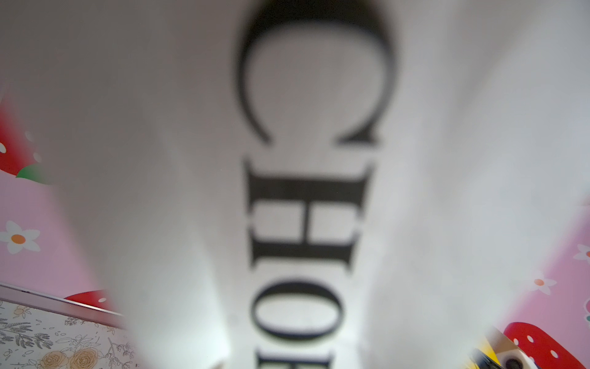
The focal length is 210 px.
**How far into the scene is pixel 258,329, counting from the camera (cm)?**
About 9.7 centimetres

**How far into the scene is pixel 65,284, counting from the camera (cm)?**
About 42.0 centimetres

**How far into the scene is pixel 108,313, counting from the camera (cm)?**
About 45.0 centimetres

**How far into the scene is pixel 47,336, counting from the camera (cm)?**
About 35.8 centimetres

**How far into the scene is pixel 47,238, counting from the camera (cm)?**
About 38.3 centimetres

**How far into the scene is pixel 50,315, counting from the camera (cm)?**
About 38.1 centimetres

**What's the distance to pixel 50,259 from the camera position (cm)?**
About 39.6 centimetres

